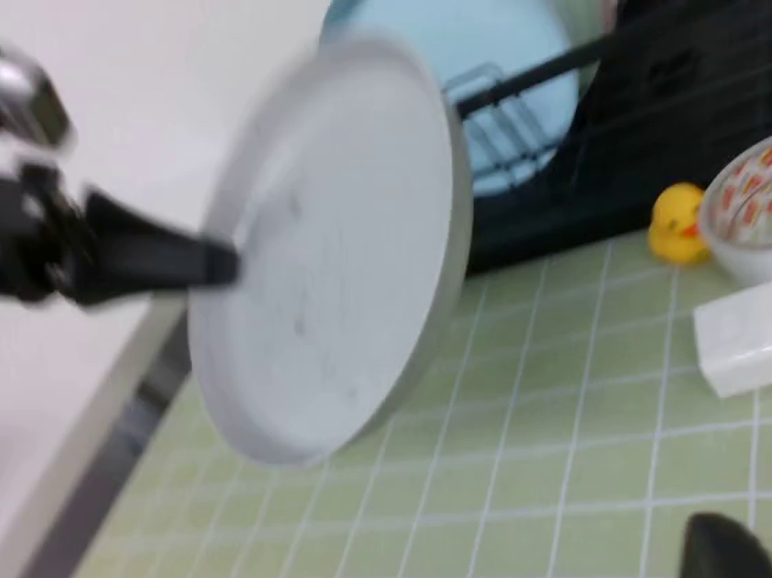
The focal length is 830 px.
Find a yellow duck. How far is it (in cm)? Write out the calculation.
Location: (676, 220)
Endpoints: (673, 186), (680, 264)
Apparent size = sqrt((680 - 673)^2 + (264 - 186)^2) = 78 px
Real size: about 4.4 cm
Depth = focal length * real size / apparent size = 830 * 4.4 / 78 = 46.8 cm
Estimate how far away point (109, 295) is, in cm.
39.0
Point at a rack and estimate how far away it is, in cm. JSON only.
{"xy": [716, 123], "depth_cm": 48.6}
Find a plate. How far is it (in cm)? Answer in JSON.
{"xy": [329, 262], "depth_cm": 37.8}
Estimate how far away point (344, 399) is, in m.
0.35
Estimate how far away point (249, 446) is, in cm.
38.1
